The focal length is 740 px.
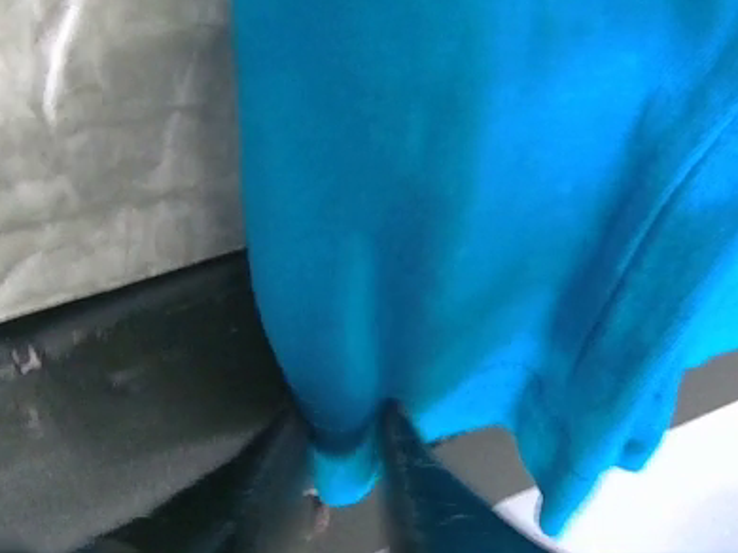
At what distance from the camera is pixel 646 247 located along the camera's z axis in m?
0.13

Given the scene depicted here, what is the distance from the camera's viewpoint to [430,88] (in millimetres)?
101

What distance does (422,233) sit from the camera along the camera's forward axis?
0.12m

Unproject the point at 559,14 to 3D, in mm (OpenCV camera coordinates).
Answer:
(25, -35, 100)

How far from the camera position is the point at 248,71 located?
9.2cm

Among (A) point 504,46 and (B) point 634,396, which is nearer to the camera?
(A) point 504,46

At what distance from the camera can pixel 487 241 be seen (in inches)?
4.81

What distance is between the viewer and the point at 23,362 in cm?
11.3

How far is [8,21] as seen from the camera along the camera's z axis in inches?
3.16

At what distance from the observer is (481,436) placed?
0.18m

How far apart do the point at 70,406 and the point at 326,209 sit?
56 mm

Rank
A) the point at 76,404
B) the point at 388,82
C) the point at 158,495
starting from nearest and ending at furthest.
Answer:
1. the point at 388,82
2. the point at 76,404
3. the point at 158,495

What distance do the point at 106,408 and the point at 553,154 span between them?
8.5 centimetres

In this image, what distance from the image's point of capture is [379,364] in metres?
0.13

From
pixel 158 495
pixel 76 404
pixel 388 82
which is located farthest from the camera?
pixel 158 495

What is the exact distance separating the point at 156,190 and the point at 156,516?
0.04 metres

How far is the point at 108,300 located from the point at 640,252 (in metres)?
0.09

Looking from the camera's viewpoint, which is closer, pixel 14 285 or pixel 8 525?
pixel 14 285

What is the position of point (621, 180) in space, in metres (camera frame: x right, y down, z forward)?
(0.042, -0.016, 0.124)

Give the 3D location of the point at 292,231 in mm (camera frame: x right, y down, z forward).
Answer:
(-11, -6, 108)

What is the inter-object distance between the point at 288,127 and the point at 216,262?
1.09 inches

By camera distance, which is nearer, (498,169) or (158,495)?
(498,169)

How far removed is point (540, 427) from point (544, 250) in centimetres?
4.4
